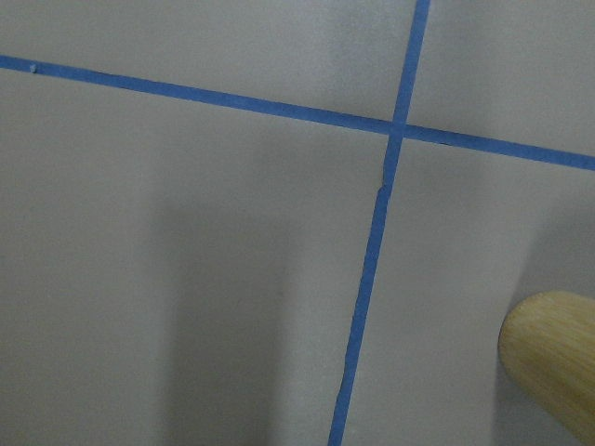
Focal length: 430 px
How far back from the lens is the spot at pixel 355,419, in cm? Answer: ~32.7 cm.
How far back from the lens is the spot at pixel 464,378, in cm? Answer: ~31.9 cm.
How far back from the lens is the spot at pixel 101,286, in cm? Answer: ~33.4 cm.
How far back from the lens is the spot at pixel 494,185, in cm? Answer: ~30.8 cm.
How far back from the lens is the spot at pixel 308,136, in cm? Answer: ~31.5 cm.
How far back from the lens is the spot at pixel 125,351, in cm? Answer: ~33.6 cm.
